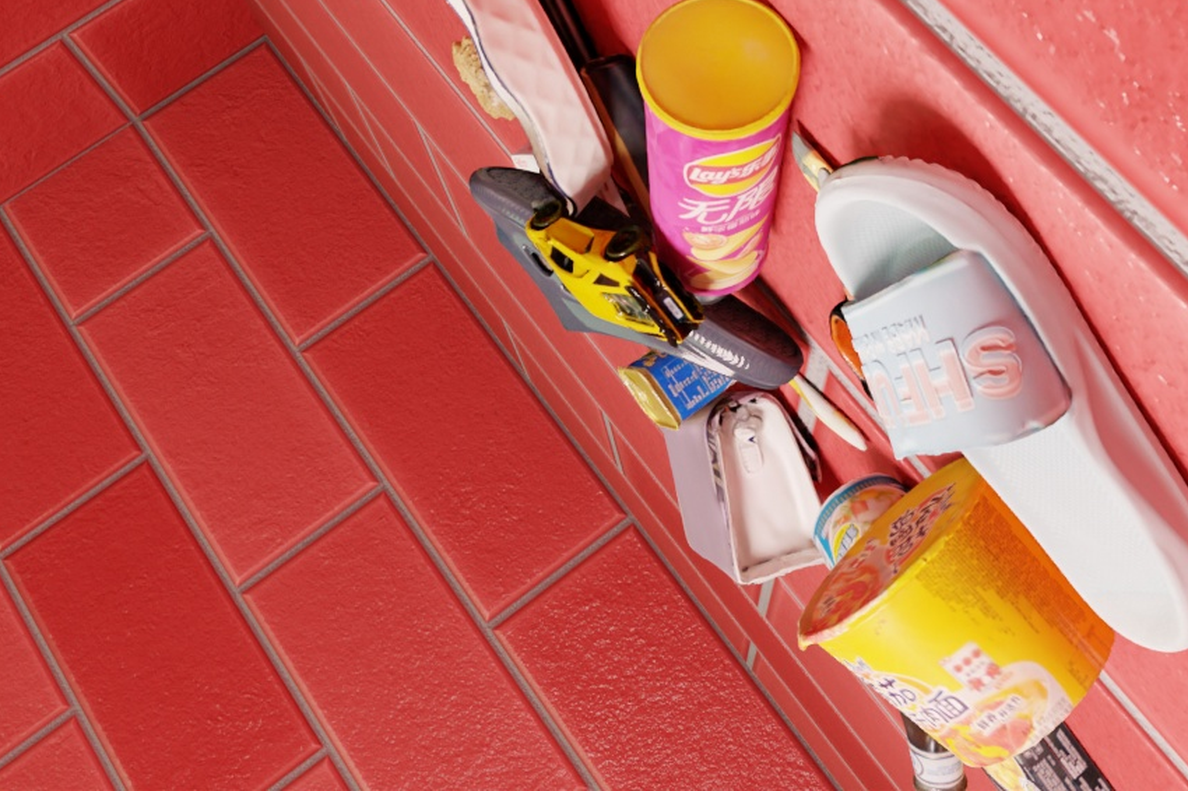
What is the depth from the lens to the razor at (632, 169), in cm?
79.2
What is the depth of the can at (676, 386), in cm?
100.9
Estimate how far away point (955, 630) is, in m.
0.623
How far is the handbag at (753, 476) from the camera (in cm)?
105.7
